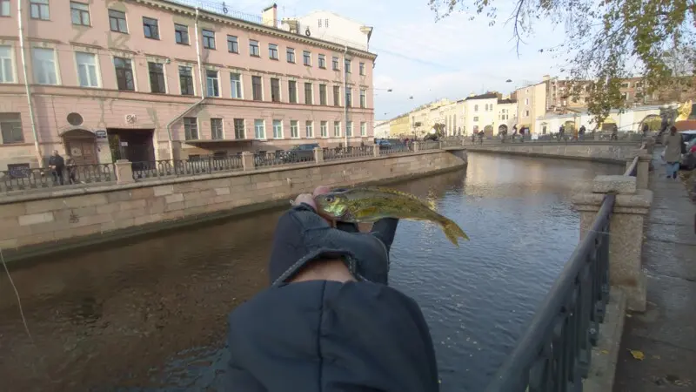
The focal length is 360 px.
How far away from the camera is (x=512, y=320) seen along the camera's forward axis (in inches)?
300

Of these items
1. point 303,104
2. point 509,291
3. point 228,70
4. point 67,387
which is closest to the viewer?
point 67,387

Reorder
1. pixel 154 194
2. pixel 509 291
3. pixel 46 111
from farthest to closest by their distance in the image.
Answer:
pixel 46 111 → pixel 154 194 → pixel 509 291

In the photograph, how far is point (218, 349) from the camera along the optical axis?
287 inches

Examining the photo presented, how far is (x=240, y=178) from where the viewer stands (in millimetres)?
19344

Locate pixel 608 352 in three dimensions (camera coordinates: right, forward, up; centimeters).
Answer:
(227, 310, -136)

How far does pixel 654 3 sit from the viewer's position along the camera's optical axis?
7109 mm

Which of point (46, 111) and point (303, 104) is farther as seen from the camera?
point (303, 104)

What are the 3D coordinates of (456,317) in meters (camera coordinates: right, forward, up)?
(2.37, 7.80, -2.66)

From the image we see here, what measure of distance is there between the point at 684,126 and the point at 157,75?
4895cm

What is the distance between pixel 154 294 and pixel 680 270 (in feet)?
37.3

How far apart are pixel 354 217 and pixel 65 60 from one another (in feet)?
85.7

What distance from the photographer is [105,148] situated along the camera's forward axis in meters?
22.3

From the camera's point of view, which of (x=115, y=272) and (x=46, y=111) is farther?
(x=46, y=111)

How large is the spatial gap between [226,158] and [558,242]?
16.1 m

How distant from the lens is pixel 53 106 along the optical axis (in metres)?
20.5

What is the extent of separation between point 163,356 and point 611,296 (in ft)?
25.2

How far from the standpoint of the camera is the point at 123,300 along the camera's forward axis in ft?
31.7

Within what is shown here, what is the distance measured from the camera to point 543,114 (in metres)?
64.4

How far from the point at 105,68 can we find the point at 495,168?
34288mm

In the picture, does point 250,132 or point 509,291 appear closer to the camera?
point 509,291

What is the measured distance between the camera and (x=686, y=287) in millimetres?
4551

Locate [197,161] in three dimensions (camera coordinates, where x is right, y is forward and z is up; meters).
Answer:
(-7.79, 18.36, 1.77)
